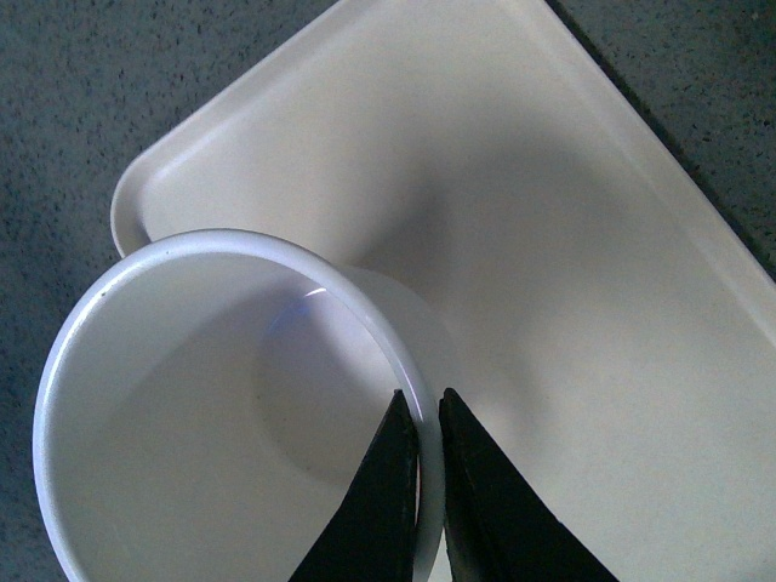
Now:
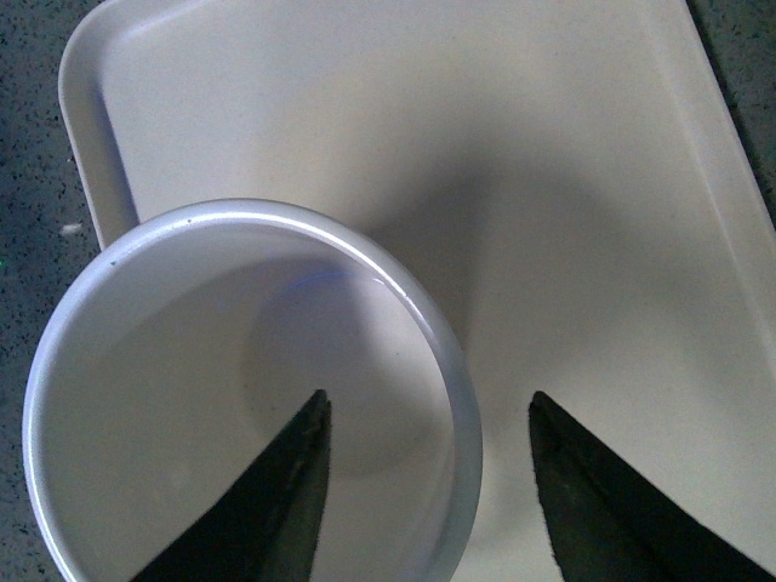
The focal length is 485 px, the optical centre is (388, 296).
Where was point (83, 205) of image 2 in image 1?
hidden
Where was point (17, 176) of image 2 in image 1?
hidden
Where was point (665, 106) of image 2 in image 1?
[586, 124]
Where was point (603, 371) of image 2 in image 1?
[600, 343]
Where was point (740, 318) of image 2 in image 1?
[697, 271]
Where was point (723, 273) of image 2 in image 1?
[672, 239]
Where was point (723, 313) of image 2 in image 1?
[682, 271]
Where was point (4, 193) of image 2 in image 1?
hidden
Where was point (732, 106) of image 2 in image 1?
[639, 110]
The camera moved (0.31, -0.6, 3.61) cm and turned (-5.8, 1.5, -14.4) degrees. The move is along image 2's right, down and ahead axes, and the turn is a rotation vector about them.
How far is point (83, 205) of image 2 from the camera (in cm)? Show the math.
Same point in image 1: hidden, so can't triangulate
Depth ≈ 18.7 cm
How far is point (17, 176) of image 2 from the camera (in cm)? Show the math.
Same point in image 1: hidden, so can't triangulate
Depth ≈ 19.1 cm
